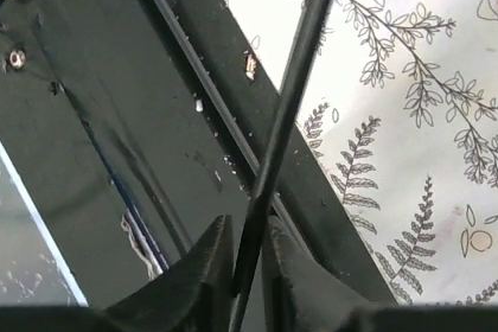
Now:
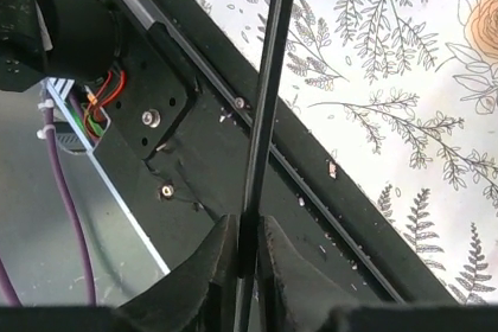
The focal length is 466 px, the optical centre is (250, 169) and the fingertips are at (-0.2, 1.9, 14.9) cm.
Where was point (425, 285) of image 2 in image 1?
[344, 245]
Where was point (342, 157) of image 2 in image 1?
[264, 49]
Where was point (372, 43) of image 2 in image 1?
out of view
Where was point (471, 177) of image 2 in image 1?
[443, 112]
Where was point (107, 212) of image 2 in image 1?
out of view
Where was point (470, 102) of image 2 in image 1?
out of view
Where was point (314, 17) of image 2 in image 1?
out of view
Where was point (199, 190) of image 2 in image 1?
[61, 65]
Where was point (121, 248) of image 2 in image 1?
out of view
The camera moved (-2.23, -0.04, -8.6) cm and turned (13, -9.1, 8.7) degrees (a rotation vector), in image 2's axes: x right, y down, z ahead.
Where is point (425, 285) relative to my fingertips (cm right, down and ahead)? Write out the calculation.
In image 1: (344, 245)
Lens distortion: small
Without the rotation = (344, 245) rotated by (-13, 9.1, -8.7) degrees = (454, 343)
Disparity in y = 343 - 285 = 58 px
Pixels from centre = 343 - 169 = 174 px
Depth = (focal length * move down - pixels from centre * move ahead) / disparity = (466 * (-0.04) - 174 * (-8.6)) / 58 = (-18.64 - (-1496.4)) / 58 = 1477.76 / 58 = 25.5 cm
Right of the camera = (x - centre x) * depth / focal length = (425 - 250) * 25.5 / 466 = 9.6 cm
Down from the camera = (y - centre y) * depth / focal length = (285 - 169) * 25.5 / 466 = 6.3 cm
Offset = (right, down, depth) - fingertips = (9.6, 6.3, 25.5) - (-0.2, 1.9, 14.9) = (9.8, 4.4, 10.6) cm
Between the fingers? no
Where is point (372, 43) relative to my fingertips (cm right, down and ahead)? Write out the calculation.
In image 1: out of view, so can't triangulate
Estimated depth: about 25.8 cm
Right of the camera = (x - centre x) * depth / focal length = (372 - 250) * 25.8 / 466 = 6.8 cm
Down from the camera = (y - centre y) * depth / focal length = (43 - 169) * 25.8 / 466 = -7.0 cm
Offset = (right, down, depth) - fingertips = (6.8, -7.0, 25.8) - (-0.2, 1.9, 14.9) = (7.0, -8.9, 10.9) cm
Between the fingers? no
